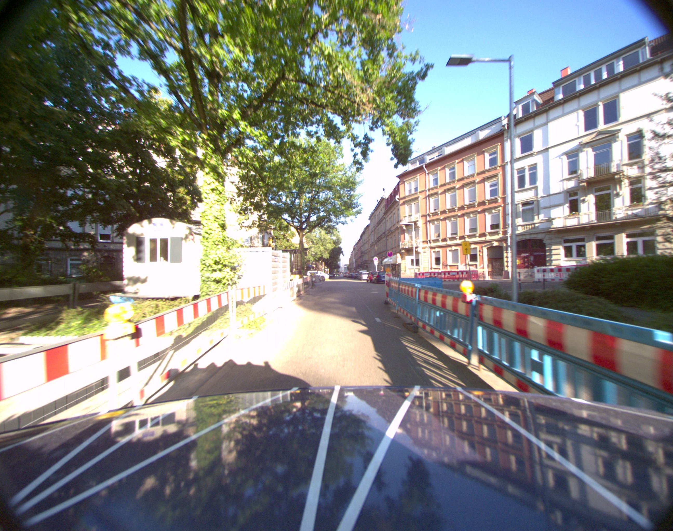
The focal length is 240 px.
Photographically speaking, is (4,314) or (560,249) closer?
(4,314)

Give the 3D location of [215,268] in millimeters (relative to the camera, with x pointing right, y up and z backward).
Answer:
(-2898, -13, -5611)

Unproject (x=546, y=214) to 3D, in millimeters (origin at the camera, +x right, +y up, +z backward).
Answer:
(18730, 4796, -21242)

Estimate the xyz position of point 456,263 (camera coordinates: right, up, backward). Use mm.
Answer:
(13993, 497, -27833)

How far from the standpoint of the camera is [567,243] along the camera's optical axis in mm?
23573

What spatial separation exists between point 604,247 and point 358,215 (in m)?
23.0

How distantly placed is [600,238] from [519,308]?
23.8 m

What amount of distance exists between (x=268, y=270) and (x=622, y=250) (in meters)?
25.6

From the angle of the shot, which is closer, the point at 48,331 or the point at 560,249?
the point at 48,331

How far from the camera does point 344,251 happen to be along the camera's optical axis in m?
61.0

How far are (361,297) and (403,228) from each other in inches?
906

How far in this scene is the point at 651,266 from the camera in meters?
7.11

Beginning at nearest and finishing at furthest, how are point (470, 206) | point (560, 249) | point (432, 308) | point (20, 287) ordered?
point (432, 308) → point (20, 287) → point (560, 249) → point (470, 206)

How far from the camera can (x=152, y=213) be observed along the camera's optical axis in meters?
16.2

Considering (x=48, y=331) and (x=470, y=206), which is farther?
(x=470, y=206)

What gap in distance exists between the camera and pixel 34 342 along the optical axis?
4.97 m

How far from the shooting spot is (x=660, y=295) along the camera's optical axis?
660 centimetres

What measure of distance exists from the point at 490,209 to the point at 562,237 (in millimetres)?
6658

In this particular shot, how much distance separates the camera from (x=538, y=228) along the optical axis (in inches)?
853

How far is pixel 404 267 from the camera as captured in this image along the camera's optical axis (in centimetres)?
3402

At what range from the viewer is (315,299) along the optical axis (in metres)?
12.5

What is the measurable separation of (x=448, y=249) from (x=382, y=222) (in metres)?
22.3

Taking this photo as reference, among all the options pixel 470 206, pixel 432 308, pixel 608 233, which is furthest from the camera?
pixel 470 206
